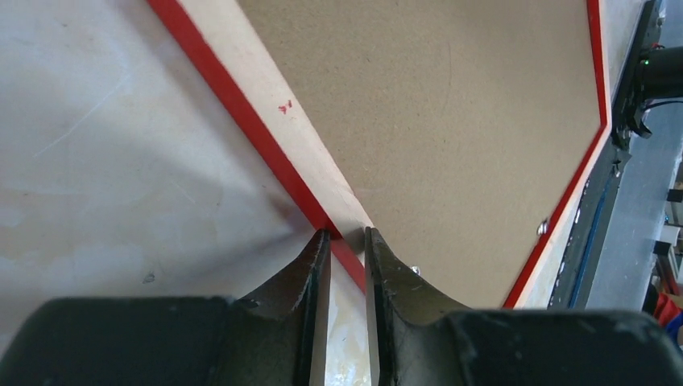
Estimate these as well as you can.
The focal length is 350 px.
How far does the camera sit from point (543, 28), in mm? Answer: 272 mm
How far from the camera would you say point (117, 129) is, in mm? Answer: 105 mm
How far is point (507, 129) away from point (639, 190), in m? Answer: 0.482 m
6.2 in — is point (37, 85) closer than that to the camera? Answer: yep
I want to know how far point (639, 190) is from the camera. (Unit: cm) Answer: 56.8 cm
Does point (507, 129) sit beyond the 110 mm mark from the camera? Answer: yep
